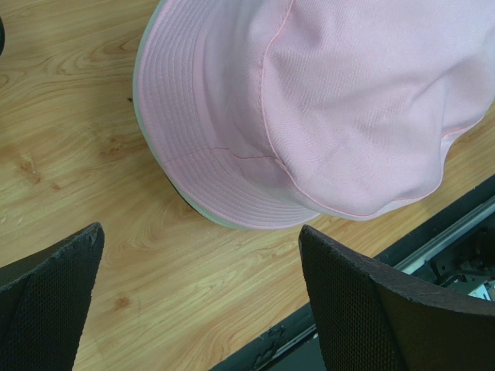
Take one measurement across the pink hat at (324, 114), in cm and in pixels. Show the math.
True size ≈ 21.9 cm
Edges: (136, 114), (484, 114)
Apparent size = 484 - 136 = 348 px
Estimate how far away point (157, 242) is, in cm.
37.6
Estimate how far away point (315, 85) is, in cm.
16.8
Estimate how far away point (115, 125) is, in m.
0.375
